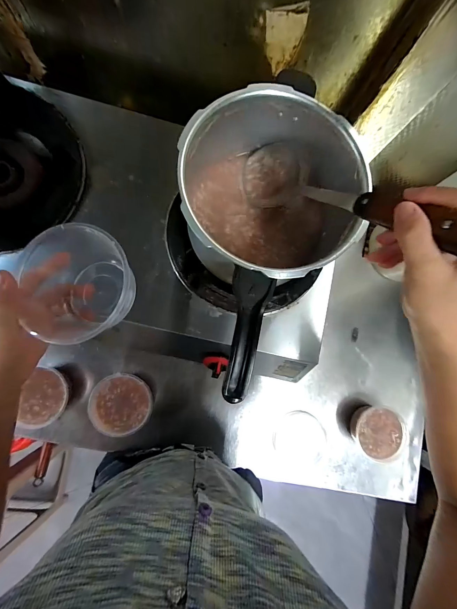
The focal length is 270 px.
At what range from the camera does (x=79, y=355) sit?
1.826 ft

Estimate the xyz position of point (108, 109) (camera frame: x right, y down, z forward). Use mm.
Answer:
(-219, -356, 484)

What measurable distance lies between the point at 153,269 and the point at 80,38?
1.356ft

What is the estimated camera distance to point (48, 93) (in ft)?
1.562

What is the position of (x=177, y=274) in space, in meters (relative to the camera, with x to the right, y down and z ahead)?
(-0.092, -0.054, 0.481)

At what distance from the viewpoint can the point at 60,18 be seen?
43.0 cm

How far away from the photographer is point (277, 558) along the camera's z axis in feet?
0.728

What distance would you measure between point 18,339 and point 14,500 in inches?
53.89

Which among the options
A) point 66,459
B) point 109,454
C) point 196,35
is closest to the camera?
point 196,35

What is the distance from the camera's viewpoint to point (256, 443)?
0.590 meters

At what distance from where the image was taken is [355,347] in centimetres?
63.4

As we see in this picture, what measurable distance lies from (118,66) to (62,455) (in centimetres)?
148.3

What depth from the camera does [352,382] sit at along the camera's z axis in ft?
2.074

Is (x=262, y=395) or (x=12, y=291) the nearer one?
(x=12, y=291)

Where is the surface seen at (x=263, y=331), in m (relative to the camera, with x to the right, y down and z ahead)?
(0.064, 0.049, 0.488)

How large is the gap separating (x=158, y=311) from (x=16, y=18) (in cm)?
52.8

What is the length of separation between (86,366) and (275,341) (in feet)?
1.302

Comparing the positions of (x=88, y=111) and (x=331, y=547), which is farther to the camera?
(x=331, y=547)

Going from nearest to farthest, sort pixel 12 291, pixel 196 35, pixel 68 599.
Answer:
pixel 68 599 < pixel 12 291 < pixel 196 35

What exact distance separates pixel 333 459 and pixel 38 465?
91.8 centimetres

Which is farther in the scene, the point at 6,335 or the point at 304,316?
the point at 304,316

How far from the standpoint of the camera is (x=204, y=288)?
46.4 cm

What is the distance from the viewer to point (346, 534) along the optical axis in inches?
50.51
